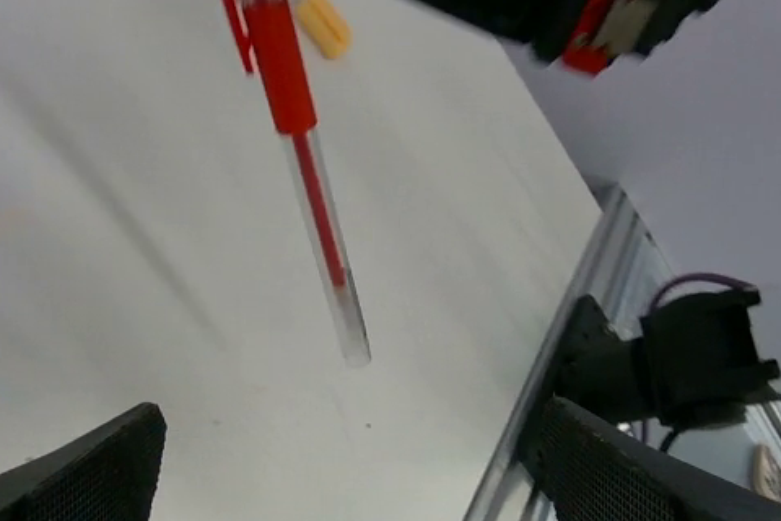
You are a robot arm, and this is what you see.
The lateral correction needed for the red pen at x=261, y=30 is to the left.
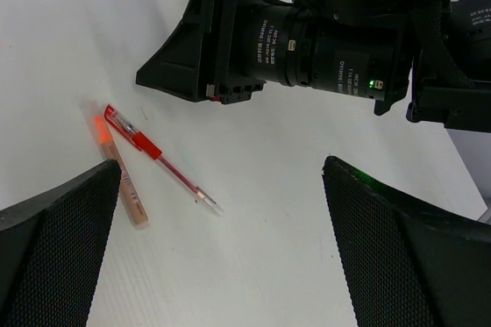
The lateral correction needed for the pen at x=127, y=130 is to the left.
